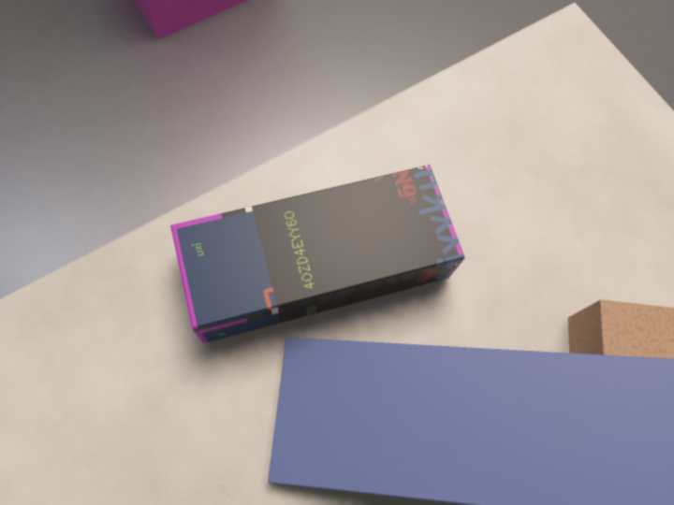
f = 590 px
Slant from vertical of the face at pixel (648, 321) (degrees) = 90 deg
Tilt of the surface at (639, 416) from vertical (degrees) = 76 deg
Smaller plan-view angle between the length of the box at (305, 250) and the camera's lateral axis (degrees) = 16 deg
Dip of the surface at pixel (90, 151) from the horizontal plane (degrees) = 0 deg
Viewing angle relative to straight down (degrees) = 20 deg
